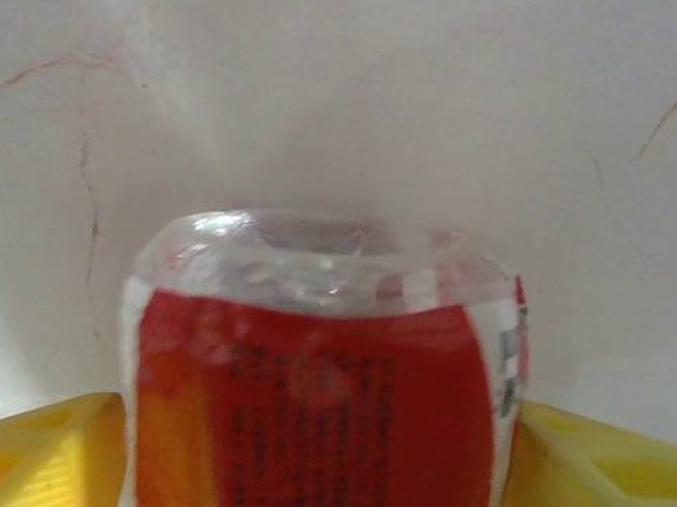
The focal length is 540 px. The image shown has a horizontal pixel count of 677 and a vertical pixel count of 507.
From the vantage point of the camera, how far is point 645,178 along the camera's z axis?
12.6 centimetres

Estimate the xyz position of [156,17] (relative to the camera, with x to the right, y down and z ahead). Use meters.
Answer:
(-0.037, -0.048, 0.105)

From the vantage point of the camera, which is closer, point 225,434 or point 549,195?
point 225,434

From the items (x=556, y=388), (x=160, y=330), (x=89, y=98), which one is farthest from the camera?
(x=556, y=388)

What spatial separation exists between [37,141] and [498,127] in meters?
0.10

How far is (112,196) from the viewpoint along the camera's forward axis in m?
0.11

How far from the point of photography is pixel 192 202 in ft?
0.37

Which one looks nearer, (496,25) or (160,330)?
(160,330)

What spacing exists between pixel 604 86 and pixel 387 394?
0.302 ft

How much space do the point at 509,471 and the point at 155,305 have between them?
0.192 ft

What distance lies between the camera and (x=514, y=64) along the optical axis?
0.12 meters

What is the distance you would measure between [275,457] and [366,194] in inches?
2.58

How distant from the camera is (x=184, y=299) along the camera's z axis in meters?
0.06

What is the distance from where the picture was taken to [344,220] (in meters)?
0.12

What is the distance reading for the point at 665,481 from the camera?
7.3 cm

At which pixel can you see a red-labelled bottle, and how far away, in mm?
(318, 409), 65 mm

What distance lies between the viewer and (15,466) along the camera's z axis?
6.7 centimetres

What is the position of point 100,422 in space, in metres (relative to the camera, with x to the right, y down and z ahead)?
(-0.036, 0.026, 0.081)
